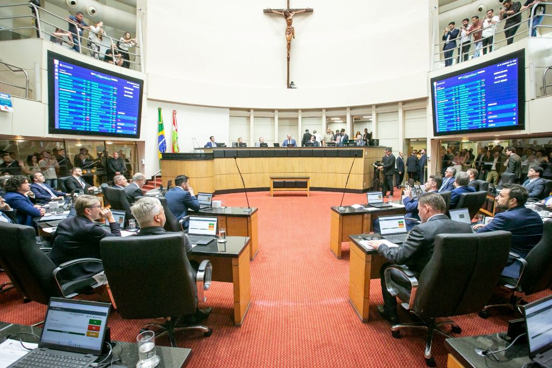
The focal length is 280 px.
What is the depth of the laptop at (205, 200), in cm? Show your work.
Edge pixels: (202, 192), (202, 208)
True size ≈ 26.5 cm
Size in pixels = 208 - 192 = 16 px
Distance from the camera = focal length · true size / size in pixels = 280 · 26.5 / 16 = 463.8 cm
